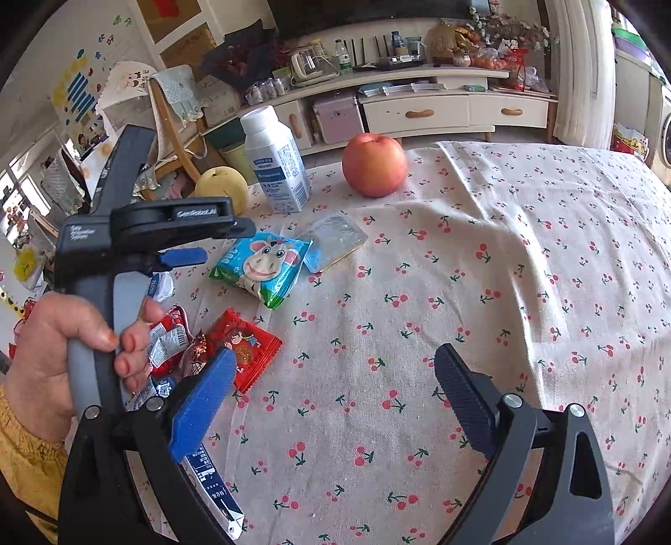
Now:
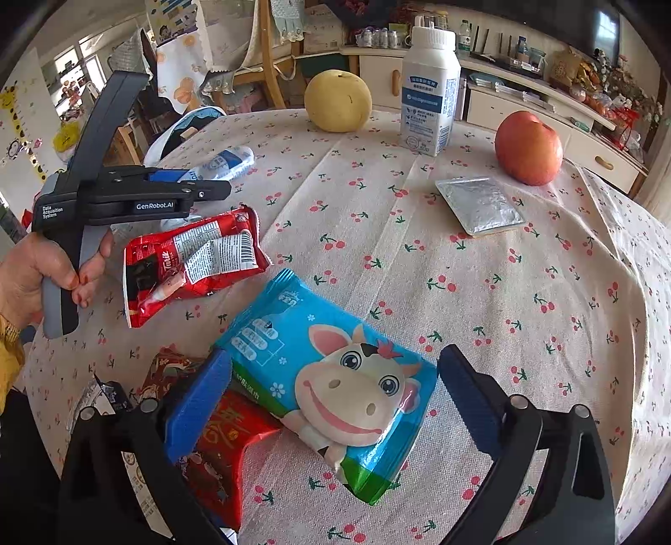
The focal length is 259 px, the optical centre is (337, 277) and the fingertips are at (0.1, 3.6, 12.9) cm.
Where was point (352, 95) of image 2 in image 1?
[225, 188]
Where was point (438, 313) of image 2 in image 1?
[303, 339]
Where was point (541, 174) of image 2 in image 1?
[387, 183]
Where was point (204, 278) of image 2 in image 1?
[164, 362]
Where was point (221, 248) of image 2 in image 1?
[166, 340]
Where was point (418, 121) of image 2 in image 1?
[275, 191]
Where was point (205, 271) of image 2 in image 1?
[162, 358]
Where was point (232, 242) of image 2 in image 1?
[171, 335]
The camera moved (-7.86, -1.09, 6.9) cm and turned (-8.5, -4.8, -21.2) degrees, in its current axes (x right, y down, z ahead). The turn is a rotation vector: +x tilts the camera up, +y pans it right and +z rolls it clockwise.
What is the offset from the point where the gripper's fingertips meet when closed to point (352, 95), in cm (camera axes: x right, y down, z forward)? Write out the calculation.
In image 1: (225, 188)
Lens distortion: too large to triangulate
Estimated depth ≈ 22.7 cm
Right of the camera ≈ 1.6 cm
Down from the camera ≈ -19.6 cm
From the fingertips = (right, down, depth) - fingertips = (1.6, -19.6, 22.7) - (0.1, 3.6, 12.9) = (1.5, -23.2, 9.8) cm
Is that point where the fingertips would close? no
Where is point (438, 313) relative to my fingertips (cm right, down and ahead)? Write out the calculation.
In image 1: (303, 339)
Lens distortion: small
Corrected for the turn = (303, 339) rotated by (8.5, 4.8, 21.2) degrees = (312, 288)
Shift in x = 312 - 438 = -126 px
Pixels from centre = 312 - 337 = -25 px
Depth = (focal length * move right - pixels from centre * move ahead) / shift = (259 * (-7.86) - (-25) * 6.9) / (-126) = (-2035.74 - (-172.5)) / (-126) = -1863.24 / (-126) = 14.8 cm
Right of the camera ≈ 6.2 cm
Down from the camera ≈ 2.2 cm
From the fingertips = (right, down, depth) - fingertips = (6.2, 2.2, 14.8) - (0.1, 3.6, 12.9) = (6.1, -1.4, 1.9) cm
Is that point where the fingertips would close? no
